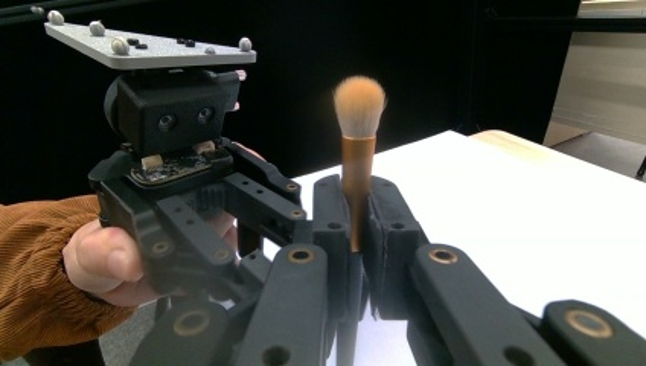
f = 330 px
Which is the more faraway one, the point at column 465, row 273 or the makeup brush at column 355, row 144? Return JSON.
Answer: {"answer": "makeup brush at column 355, row 144"}
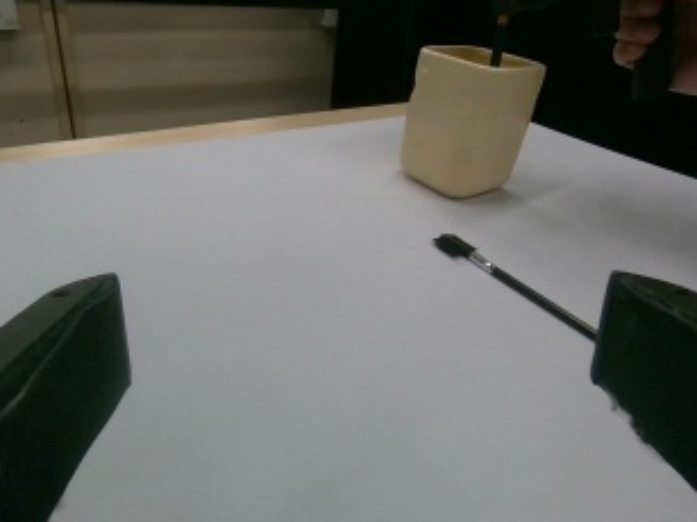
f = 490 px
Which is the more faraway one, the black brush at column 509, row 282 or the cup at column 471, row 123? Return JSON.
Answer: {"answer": "cup"}
